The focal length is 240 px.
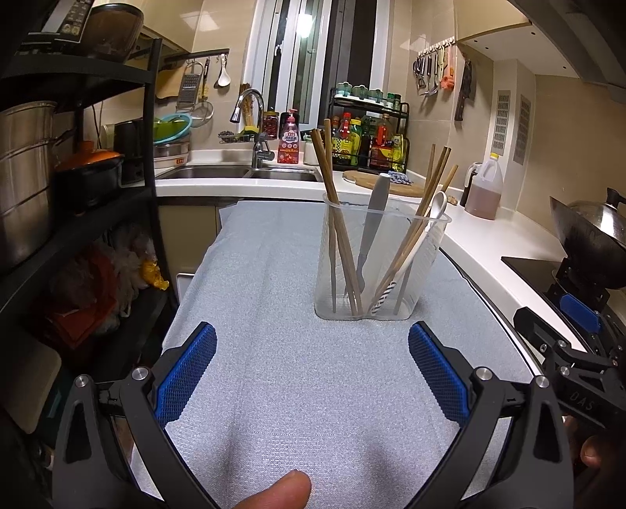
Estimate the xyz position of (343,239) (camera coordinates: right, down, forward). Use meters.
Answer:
(0.032, -0.016, 0.259)

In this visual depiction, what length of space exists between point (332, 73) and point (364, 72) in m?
0.185

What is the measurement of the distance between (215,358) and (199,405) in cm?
6.1

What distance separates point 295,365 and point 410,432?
14.1cm

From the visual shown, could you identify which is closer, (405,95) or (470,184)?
(470,184)

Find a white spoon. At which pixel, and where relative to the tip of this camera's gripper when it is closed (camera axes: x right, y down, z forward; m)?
[432,213], offset (0.149, -0.085, 0.140)

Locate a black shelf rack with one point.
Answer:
(98, 220)

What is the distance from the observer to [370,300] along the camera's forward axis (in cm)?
30.1

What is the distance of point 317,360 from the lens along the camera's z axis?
0.248m

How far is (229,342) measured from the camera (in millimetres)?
254

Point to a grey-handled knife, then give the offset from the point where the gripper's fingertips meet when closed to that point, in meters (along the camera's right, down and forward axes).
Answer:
(371, 219), offset (0.061, -0.071, 0.115)

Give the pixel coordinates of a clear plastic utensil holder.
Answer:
(422,269)

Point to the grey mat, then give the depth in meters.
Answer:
[274,352], 0.250 meters

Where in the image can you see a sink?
(234,172)

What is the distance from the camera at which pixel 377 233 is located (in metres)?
0.256

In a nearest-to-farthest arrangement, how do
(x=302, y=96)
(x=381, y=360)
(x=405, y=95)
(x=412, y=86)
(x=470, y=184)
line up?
(x=381, y=360), (x=470, y=184), (x=412, y=86), (x=405, y=95), (x=302, y=96)

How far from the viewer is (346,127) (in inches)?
39.57

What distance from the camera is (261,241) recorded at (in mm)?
479

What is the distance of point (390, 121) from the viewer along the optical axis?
1.074 m

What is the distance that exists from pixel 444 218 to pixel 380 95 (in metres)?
1.016

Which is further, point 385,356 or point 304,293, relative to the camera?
point 304,293

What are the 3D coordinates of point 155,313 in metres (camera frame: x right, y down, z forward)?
(-0.535, 0.200, 0.671)

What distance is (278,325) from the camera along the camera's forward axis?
0.288 meters
